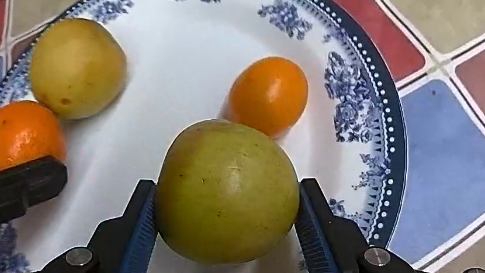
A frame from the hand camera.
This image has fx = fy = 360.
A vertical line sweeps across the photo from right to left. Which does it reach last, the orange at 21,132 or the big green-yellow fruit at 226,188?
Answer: The orange
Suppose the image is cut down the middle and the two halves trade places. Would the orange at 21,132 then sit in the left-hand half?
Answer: No
